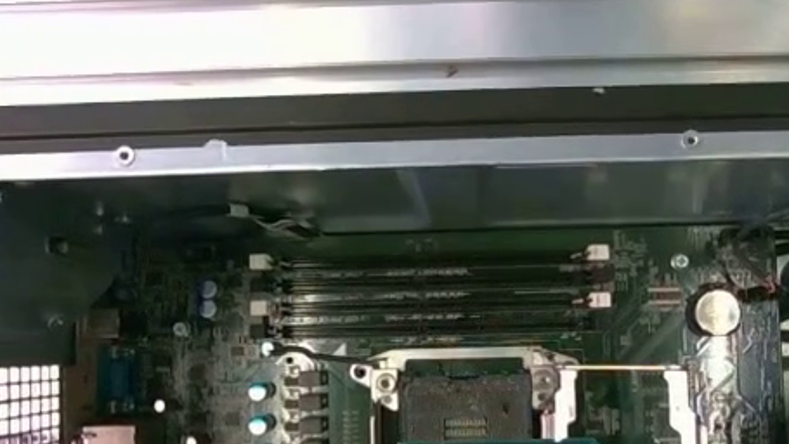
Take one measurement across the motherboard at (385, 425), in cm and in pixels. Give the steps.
Physical span ≈ 29.9 cm
Edge pixels: (87, 425), (784, 427)
Apparent span = √((784 − 87)² + (427 − 425)²) = 697 px
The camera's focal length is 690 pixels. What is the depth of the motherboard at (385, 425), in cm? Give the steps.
Distance from the camera = focal length × physical span ÷ apparent span = 690 × 29.9 ÷ 697 = 29.6 cm
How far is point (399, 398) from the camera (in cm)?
30.6
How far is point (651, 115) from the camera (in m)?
0.165
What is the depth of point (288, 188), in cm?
23.9
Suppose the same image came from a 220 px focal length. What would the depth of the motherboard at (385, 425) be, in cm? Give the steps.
Distance from the camera = focal length × physical span ÷ apparent span = 220 × 29.9 ÷ 697 = 9.4 cm
